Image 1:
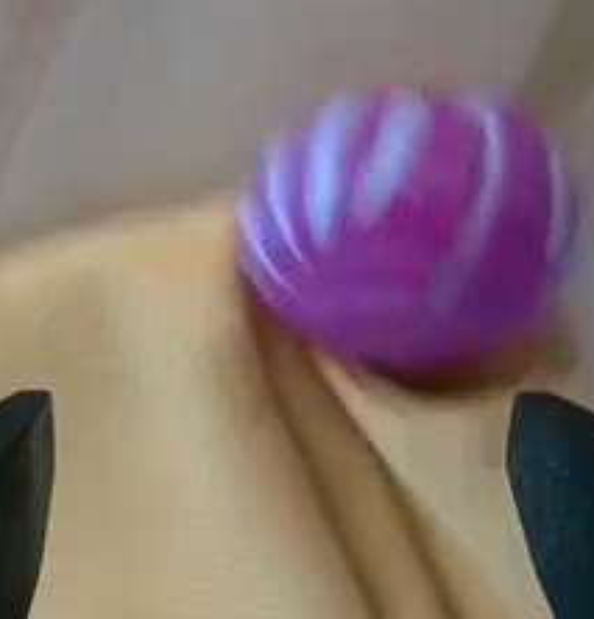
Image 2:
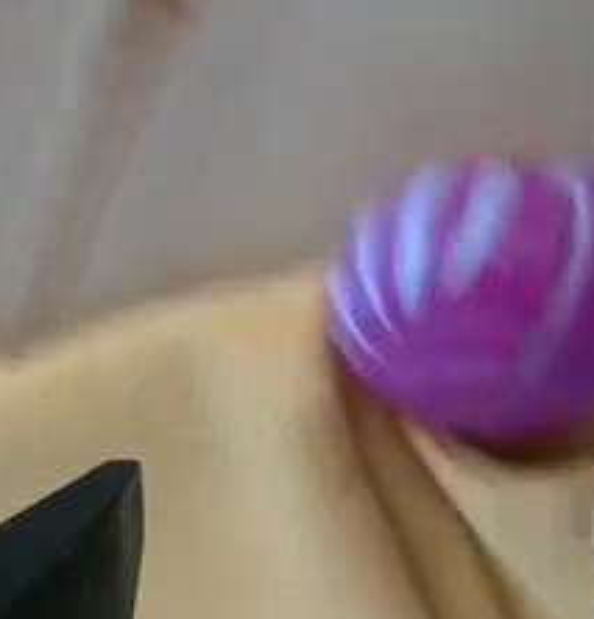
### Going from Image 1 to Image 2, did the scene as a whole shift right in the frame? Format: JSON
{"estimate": "yes"}

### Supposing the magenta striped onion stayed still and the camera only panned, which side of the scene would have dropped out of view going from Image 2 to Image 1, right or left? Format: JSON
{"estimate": "left"}

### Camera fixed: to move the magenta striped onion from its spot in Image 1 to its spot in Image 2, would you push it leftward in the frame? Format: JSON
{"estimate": "no"}

